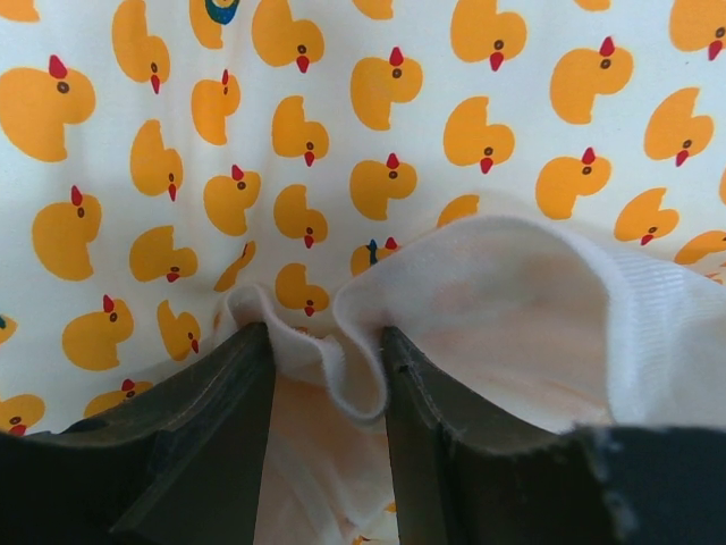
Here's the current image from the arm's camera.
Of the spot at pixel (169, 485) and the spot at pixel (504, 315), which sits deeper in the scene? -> the spot at pixel (504, 315)
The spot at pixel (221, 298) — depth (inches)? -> 5.4 inches
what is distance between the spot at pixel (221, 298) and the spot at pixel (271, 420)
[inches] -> 1.6 inches
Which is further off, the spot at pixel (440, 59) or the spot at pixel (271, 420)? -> the spot at pixel (271, 420)
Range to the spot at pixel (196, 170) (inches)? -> 4.7 inches
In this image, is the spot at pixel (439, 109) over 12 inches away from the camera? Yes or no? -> no
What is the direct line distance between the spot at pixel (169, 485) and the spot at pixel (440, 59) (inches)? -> 4.2 inches
